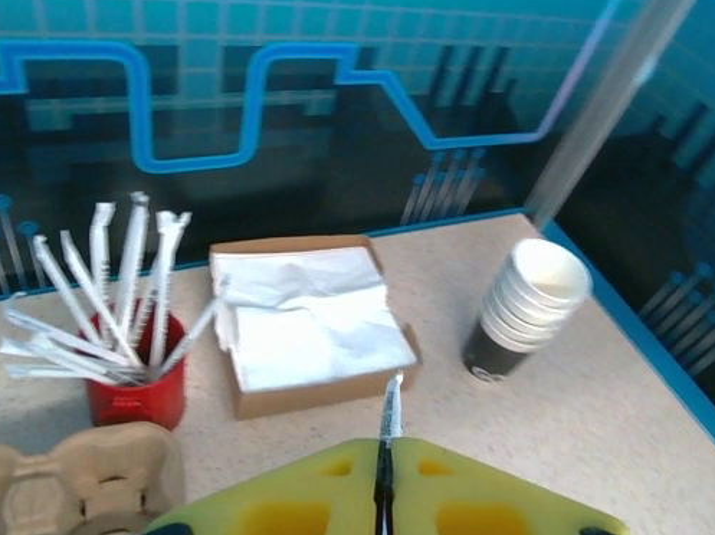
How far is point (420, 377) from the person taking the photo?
2.273 ft

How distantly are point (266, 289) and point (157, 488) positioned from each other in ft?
0.86

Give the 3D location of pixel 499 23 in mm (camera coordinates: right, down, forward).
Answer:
(173, -296, 666)

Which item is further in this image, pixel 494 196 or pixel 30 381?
pixel 494 196

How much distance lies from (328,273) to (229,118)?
8.86 inches

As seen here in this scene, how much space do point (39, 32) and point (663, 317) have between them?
861 millimetres

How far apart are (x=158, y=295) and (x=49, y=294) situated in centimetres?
21.6

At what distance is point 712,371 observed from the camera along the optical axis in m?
0.78

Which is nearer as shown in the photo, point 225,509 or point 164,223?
point 225,509

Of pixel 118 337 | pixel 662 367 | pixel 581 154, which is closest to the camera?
pixel 118 337

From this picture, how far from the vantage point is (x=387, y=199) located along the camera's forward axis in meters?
0.82

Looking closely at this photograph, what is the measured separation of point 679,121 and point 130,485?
2.627 ft

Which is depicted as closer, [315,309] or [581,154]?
[315,309]

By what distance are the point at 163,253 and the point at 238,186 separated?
0.20m

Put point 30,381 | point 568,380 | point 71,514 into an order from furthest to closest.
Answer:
point 568,380 > point 30,381 > point 71,514

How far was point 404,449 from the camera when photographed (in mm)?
83

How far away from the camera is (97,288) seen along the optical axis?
50.4 centimetres

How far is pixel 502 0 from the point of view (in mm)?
643

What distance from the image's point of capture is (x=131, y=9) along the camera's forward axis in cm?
48.7

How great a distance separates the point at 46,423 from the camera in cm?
55.5

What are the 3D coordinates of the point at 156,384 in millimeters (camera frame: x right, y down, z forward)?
(-173, 101, 487)

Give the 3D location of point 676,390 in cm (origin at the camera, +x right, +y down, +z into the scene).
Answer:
(45.9, 17.7, 78.5)

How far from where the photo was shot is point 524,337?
612mm
